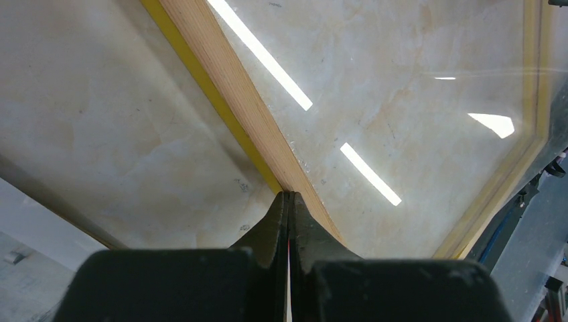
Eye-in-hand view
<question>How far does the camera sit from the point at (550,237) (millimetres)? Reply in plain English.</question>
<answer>The point at (550,237) is at a depth of 575 millimetres.</answer>
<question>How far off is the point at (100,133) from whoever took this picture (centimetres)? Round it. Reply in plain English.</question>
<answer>The point at (100,133) sits 11 centimetres from the camera.</answer>
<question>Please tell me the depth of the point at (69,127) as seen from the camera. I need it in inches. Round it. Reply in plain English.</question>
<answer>The point at (69,127) sits 4 inches from the camera.</answer>
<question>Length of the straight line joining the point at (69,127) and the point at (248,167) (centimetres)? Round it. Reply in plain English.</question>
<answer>The real-world distance between the point at (69,127) and the point at (248,167) is approximately 8 centimetres.</answer>
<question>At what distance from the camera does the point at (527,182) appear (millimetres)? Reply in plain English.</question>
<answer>The point at (527,182) lies at roughly 404 millimetres from the camera.</answer>
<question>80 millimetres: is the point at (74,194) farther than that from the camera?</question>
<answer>Yep.</answer>
